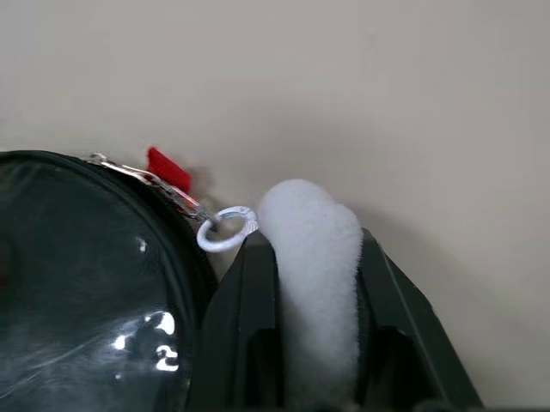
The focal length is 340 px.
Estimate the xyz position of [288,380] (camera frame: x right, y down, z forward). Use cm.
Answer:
(0.3, 3.2, 6.3)

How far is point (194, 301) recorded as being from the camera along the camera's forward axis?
0.11 meters

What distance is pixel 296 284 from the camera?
0.07 metres

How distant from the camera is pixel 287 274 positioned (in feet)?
0.23

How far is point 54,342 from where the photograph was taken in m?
0.13

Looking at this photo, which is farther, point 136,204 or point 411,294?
point 136,204

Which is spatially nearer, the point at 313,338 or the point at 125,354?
the point at 313,338

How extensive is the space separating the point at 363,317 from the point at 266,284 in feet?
0.06

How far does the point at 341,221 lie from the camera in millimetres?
75

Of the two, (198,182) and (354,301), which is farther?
(198,182)

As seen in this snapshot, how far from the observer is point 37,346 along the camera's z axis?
0.420 feet

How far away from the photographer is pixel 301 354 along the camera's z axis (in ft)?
0.21

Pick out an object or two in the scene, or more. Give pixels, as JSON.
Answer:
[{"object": "small ring", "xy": [223, 230]}]

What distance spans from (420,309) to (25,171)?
5.92 inches

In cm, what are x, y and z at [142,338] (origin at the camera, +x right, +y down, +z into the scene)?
(-4.5, 4.7, 11.9)

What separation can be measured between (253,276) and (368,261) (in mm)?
25

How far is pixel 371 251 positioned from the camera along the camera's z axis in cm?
7.5
